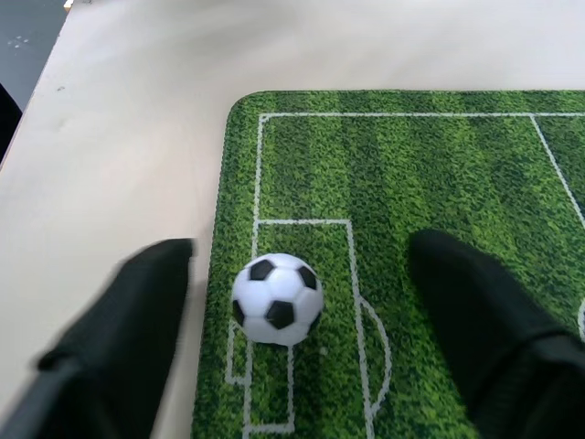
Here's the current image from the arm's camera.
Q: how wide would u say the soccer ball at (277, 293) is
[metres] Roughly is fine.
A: 0.02
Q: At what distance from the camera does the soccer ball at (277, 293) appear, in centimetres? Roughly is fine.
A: 8
